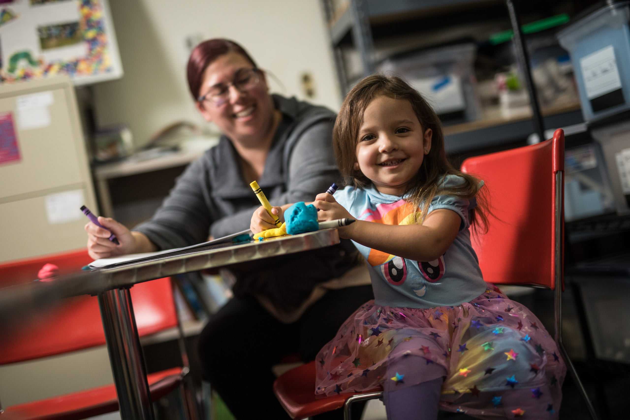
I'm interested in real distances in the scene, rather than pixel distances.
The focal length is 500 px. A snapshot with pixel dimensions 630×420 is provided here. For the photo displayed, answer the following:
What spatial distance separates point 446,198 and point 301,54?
1.74 meters

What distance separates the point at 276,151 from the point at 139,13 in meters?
1.41

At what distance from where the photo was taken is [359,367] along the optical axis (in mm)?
789

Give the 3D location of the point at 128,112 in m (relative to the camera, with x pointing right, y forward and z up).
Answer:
(-0.85, 2.29, 0.44)

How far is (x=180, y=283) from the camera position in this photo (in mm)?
2021

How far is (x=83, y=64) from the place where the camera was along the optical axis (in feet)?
6.77

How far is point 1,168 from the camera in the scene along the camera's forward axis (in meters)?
1.84

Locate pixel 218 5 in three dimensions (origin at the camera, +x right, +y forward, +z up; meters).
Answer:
(-0.45, 2.34, 0.95)

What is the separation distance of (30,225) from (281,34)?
1.36m

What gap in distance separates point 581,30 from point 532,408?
117cm

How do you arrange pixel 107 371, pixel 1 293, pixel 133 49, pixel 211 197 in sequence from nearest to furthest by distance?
pixel 1 293, pixel 211 197, pixel 107 371, pixel 133 49

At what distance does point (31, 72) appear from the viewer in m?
2.04

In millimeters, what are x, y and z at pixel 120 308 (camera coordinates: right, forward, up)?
(-298, 771, -150)

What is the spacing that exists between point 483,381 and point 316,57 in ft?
6.38

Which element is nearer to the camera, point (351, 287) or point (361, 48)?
point (351, 287)

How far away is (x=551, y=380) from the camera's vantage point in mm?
738

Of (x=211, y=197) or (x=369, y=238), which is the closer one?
(x=369, y=238)

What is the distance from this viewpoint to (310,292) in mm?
1184

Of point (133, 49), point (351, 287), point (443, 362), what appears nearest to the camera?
point (443, 362)

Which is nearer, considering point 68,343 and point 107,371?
point 68,343

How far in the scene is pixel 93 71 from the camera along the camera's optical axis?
2062 millimetres

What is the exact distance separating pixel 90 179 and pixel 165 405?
972mm

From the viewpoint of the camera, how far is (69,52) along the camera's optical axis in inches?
81.0
